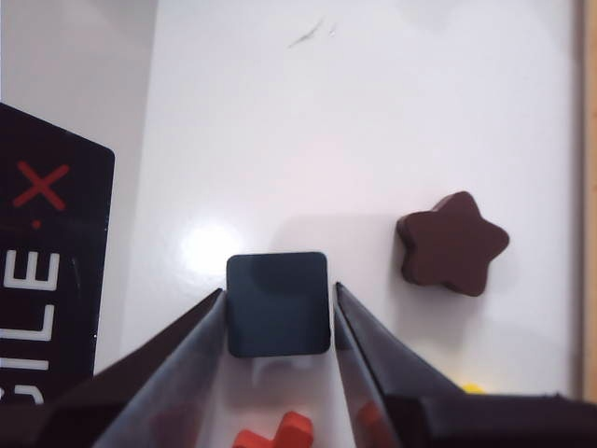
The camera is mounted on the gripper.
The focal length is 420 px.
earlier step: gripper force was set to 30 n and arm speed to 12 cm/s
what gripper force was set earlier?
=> the gripper force was set to 30 n.
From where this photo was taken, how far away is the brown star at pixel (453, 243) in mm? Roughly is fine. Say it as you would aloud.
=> One hundred thirty-three millimetres
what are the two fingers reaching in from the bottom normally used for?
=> they're used for gripping and holding things.
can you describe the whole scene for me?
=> a gripper is reaching in over a shiny white surface, with a dark square block between its fingertips. a dark brown star sits to the right, and bits of red and yellow pieces show near the bottom. on the left there's a black label with white and red lettering.
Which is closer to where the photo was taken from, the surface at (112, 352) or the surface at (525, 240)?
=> The surface at (525, 240)
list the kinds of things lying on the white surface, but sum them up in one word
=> shapes
